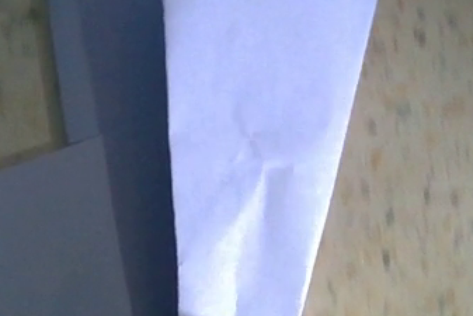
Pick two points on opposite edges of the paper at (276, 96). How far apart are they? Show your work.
Physical span ≈ 3.7 cm
Edge pixels: (168, 71), (348, 113)
Span in the image = √((348 − 168)² + (113 − 71)²) = 185 px
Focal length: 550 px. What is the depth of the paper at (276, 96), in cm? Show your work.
Depth = focal length × physical span / span in the image = 550 × 3.7 / 185 = 11.0 cm
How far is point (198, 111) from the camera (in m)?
0.102
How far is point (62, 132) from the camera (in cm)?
9.4
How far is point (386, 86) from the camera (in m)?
0.116
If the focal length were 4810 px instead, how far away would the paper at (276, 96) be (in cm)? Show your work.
Depth = focal length × physical span / span in the image = 4810 × 3.7 / 185 = 96.2 cm
